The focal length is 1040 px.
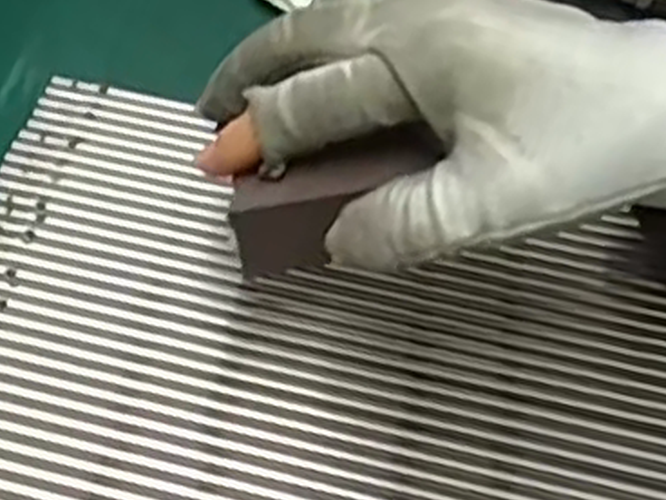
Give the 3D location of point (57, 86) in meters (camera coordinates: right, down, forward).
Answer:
(-0.109, -0.065, 0.397)

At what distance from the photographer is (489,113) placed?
268 millimetres

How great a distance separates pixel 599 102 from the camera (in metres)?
0.268

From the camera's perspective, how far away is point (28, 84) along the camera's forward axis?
0.399 metres

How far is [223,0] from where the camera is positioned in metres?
0.440

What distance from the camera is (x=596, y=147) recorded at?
266 mm

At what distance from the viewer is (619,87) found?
27.0cm

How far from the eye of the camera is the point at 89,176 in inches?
14.67

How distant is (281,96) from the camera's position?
0.942 ft

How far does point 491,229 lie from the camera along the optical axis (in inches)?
10.54
